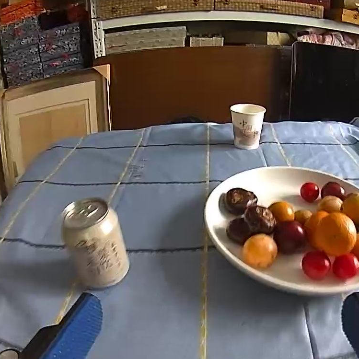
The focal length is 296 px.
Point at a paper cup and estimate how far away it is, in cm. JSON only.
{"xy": [247, 125], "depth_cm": 57.6}
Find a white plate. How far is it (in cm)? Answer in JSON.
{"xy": [221, 205], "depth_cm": 40.2}
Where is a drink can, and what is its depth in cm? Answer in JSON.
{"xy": [95, 242], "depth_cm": 27.3}
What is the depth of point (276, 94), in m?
1.333
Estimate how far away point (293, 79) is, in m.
1.226
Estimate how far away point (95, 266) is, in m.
0.287
